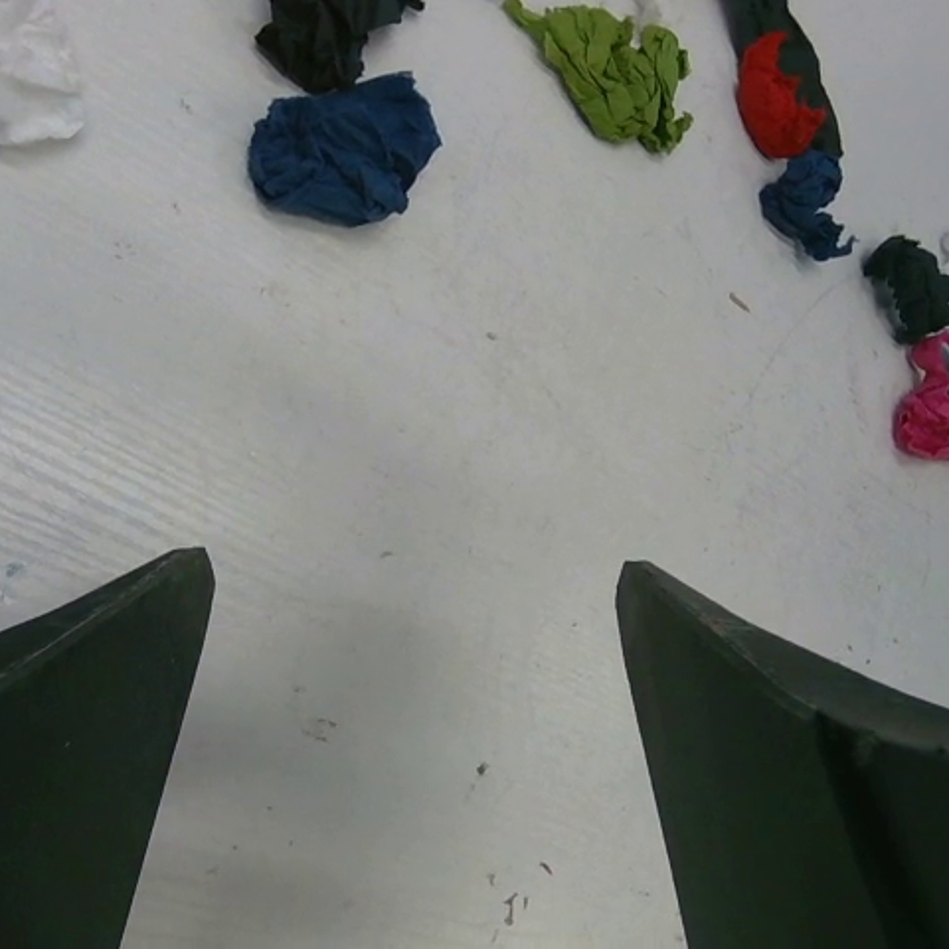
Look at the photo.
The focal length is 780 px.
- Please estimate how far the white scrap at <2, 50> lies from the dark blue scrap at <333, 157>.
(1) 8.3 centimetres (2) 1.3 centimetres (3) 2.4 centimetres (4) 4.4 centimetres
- 1
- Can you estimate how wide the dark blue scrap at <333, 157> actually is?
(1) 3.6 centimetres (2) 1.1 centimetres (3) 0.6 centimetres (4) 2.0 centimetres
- 1
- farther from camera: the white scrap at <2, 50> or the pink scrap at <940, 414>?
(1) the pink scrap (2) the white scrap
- 1
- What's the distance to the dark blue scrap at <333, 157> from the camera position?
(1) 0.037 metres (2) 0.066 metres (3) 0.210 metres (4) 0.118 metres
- 3
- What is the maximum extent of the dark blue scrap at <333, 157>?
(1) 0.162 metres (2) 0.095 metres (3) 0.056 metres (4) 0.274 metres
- 3
